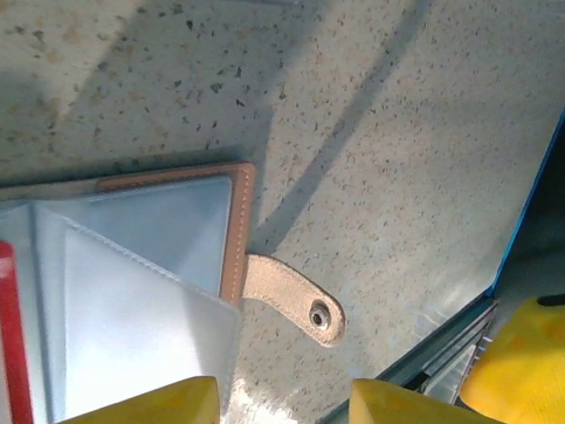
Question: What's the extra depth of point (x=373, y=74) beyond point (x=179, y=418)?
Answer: 13.9 cm

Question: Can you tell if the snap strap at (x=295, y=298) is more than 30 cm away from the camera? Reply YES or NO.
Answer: NO

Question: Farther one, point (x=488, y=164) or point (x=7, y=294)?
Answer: Point (x=488, y=164)

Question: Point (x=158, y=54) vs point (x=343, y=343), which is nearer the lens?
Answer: Point (x=158, y=54)

